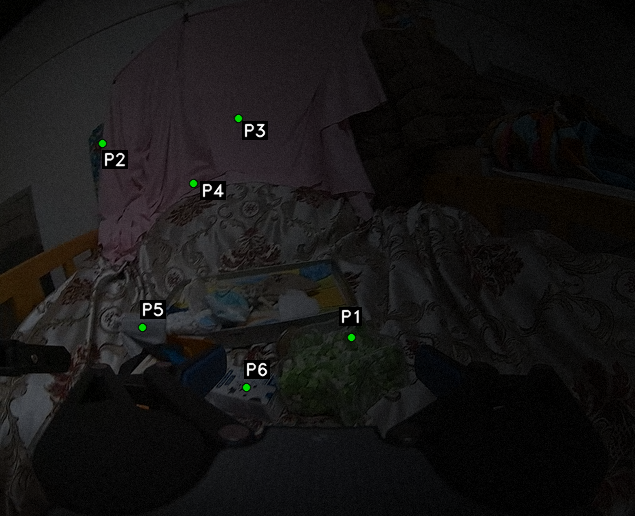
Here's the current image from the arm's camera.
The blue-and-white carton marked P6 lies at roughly 31 centimetres from the camera.
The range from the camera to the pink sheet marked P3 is 102 centimetres.
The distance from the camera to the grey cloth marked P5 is 35 centimetres.
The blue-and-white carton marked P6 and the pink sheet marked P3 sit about 106 centimetres from each other.
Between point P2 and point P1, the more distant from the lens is point P2.
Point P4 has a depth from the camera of 105 centimetres.
